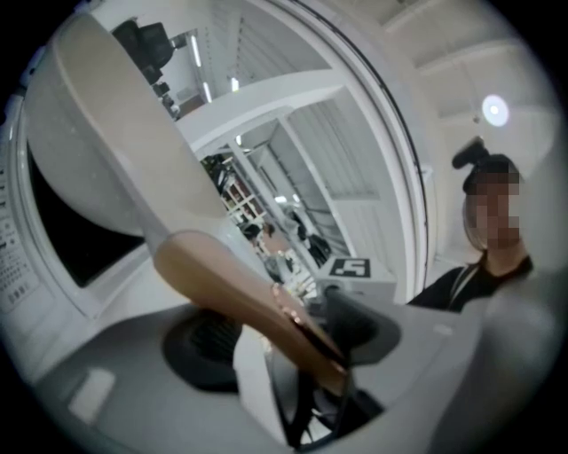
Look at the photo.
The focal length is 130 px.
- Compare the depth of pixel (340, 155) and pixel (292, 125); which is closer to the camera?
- Pixel (340, 155)
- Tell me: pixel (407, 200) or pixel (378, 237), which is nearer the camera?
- Pixel (407, 200)
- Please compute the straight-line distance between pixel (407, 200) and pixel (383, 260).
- About 1.63 m
